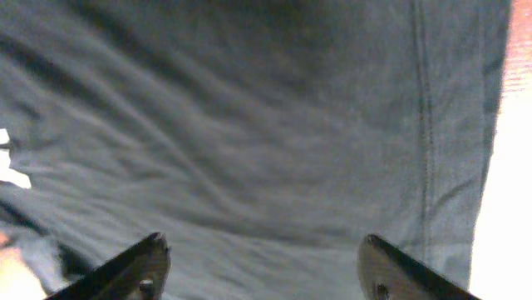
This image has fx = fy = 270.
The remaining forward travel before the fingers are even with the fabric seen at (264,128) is 10 cm.
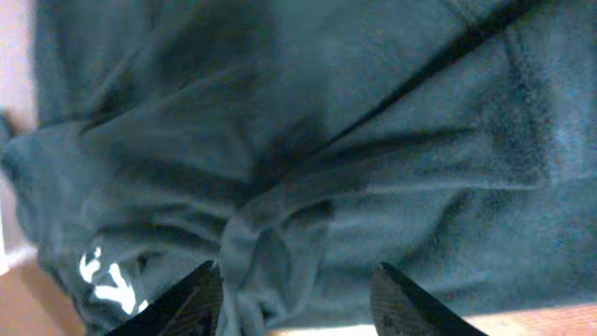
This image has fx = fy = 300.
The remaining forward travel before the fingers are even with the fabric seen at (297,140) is 9 cm.
